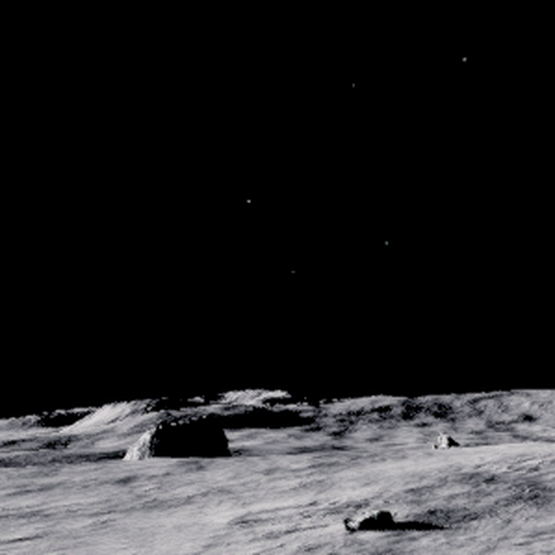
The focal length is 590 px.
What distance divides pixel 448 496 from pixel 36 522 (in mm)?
17907

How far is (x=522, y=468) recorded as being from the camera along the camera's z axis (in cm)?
3328

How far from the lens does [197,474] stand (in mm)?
46000

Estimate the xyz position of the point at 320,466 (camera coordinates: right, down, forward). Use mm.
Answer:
(3135, 15027, 44627)

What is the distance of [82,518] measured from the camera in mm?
24379

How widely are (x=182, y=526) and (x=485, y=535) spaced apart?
1086 centimetres

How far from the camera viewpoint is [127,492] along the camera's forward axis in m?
35.3

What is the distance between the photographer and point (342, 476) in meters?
36.9

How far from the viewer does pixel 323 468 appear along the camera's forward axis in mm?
42928

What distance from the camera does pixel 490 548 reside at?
532 inches

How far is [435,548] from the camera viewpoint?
46.3 feet

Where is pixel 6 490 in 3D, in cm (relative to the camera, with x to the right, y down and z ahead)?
(-2040, 1634, 4095)

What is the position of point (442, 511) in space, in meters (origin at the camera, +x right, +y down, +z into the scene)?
(5.82, 8.59, 20.98)

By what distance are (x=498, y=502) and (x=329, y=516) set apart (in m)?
6.44

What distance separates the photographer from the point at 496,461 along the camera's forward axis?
37.8 meters
